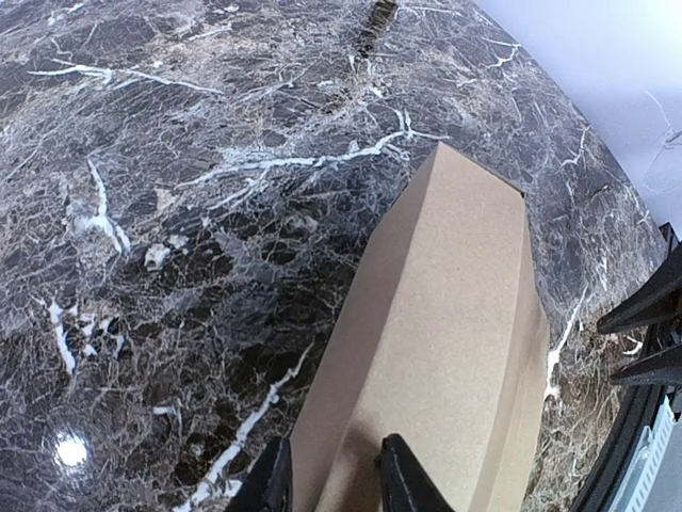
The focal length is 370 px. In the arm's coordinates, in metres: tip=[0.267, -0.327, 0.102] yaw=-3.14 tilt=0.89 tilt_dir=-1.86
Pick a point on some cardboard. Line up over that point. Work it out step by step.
Cardboard: pixel (434, 360)
Spot straight below the gripper: (340, 451)
Offset right in the picture ≈ 0.031 m
Offset up in the picture ≈ 0.027 m
Picture right, in the arm's axes = (cos(yaw), sin(yaw)) = (cos(-3.14), sin(-3.14)) = (-1.000, -0.002)
Picture up, in the arm's axes = (-sin(yaw), cos(yaw)) = (0.002, -1.000)
Move = offset right · picture right + offset up · picture up = 0.031 · (-1.000, -0.002) + 0.027 · (0.002, -1.000) = (-0.031, -0.027) m
Target = tip + move = (0.267, -0.327) + (-0.031, -0.027) = (0.236, -0.354) m
Length of the move = √((-0.031)² + (-0.027)²) = 0.041 m
Lined up before moving (within 0.02 m)? 0.041 ≥ 0.02, so no
